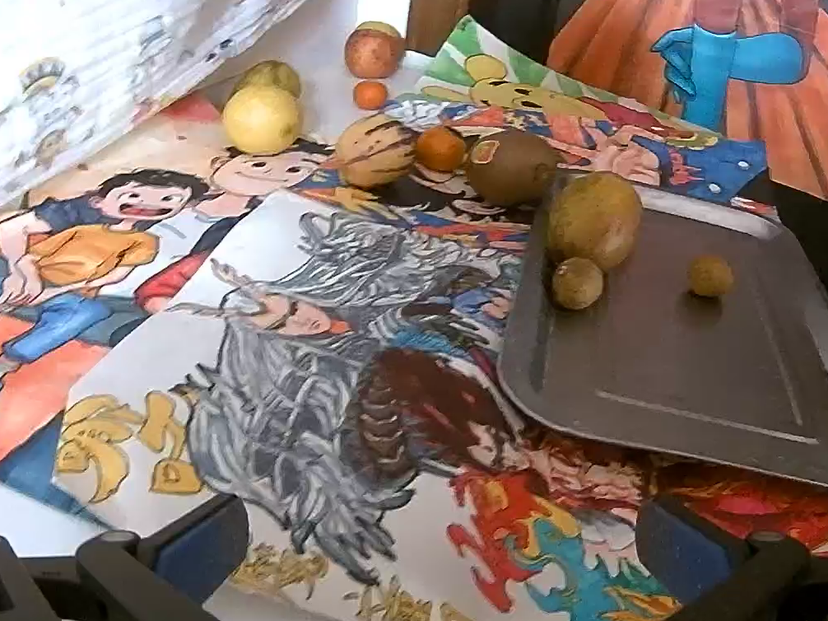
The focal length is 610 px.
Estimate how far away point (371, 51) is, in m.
0.623
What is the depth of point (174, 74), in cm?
38.9
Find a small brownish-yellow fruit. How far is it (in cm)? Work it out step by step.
Pixel: (576, 280)
Edges: (568, 309), (585, 258)
Size in the image = √((585 - 568)² + (309 - 258)²) = 54 px
True size ≈ 2.9 cm
Distance from the camera = focal length · true size / size in the image = 610 · 2.9 / 54 = 32.8 cm
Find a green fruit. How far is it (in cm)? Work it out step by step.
Pixel: (594, 217)
Edges: (549, 210), (638, 227)
Size in the image = √((638 - 549)² + (227 - 210)²) = 91 px
True size ≈ 5.2 cm
Distance from the camera = focal length · true size / size in the image = 610 · 5.2 / 91 = 34.9 cm
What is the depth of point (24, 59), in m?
0.240
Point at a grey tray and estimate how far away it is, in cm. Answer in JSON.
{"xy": [755, 376], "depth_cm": 29.1}
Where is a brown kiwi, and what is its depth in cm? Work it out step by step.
Pixel: (512, 165)
Edges: (469, 152), (549, 184)
Size in the image = √((549 - 469)² + (184 - 152)²) = 86 px
True size ≈ 5.8 cm
Distance from the camera = focal length · true size / size in the image = 610 · 5.8 / 86 = 41.1 cm
